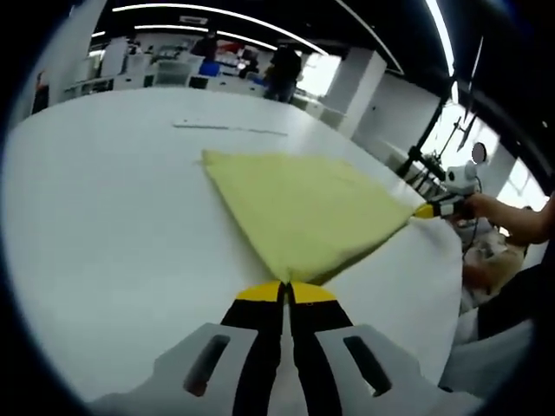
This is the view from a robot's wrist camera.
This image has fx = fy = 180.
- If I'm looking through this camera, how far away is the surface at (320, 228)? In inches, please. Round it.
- 8 in
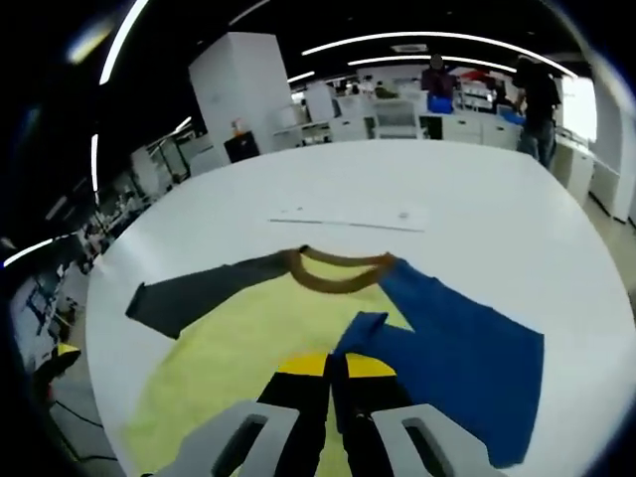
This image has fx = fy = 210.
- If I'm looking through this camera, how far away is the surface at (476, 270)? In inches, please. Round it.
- 8 in
